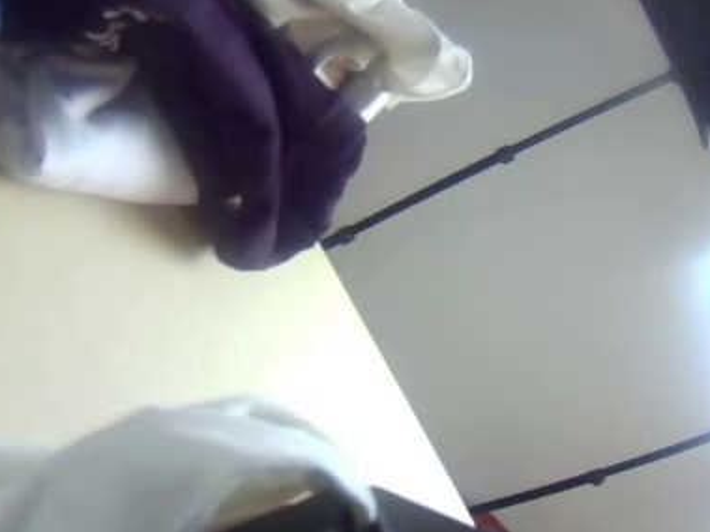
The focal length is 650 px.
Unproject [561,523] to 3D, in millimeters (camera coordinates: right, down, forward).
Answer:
(447, 546, 1261)

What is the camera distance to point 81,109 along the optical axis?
253mm

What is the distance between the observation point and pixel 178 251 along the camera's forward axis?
1.068ft

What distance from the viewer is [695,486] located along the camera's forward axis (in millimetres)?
1133

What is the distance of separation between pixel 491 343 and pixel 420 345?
5.41 inches

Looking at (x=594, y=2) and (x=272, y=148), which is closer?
(x=272, y=148)

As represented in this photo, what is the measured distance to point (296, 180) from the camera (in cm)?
31.7

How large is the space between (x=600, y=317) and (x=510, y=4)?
768 millimetres

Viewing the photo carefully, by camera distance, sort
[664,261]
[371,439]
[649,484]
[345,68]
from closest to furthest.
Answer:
1. [345,68]
2. [371,439]
3. [664,261]
4. [649,484]

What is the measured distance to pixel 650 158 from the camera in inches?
38.69

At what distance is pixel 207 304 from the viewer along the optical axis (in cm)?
32.7

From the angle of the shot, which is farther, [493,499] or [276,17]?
[493,499]

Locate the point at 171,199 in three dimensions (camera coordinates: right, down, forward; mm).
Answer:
(-92, -35, 316)

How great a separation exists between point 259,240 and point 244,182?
0.039 metres

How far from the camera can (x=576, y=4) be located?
1.340 metres

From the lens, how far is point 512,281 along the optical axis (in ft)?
3.704

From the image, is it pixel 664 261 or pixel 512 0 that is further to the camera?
pixel 512 0

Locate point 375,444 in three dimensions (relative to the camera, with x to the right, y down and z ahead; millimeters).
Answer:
(13, 114, 402)

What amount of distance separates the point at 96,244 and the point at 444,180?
89.2 centimetres

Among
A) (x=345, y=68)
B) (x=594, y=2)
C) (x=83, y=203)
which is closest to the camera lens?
(x=83, y=203)

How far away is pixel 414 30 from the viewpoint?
12.20 inches

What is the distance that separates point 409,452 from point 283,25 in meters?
0.287

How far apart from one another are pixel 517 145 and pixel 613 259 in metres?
0.256
